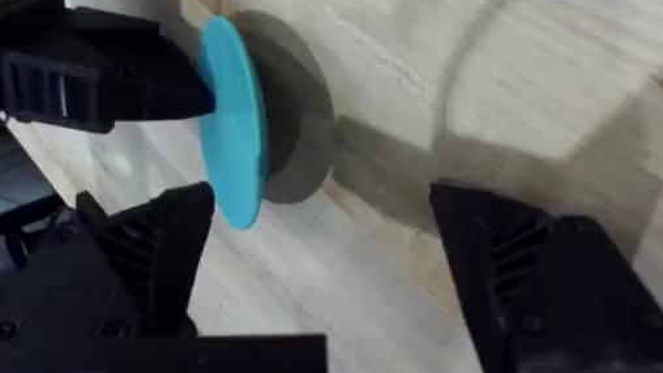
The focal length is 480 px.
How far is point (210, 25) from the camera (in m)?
0.257
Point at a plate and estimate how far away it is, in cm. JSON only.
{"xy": [232, 127], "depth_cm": 26.3}
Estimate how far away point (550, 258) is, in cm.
16.3
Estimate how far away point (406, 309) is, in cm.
25.2
